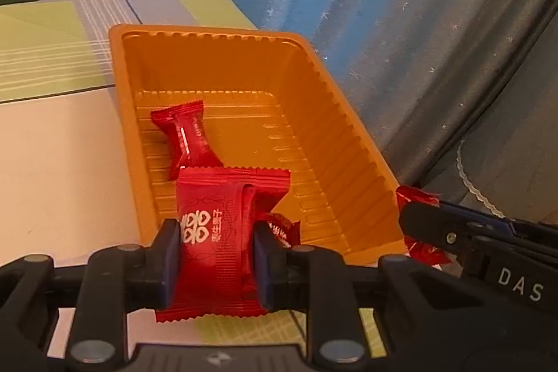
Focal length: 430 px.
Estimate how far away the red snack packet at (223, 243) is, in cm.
14.6
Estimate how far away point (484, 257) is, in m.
0.13
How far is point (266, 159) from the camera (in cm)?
41.3
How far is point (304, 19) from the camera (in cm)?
101.6
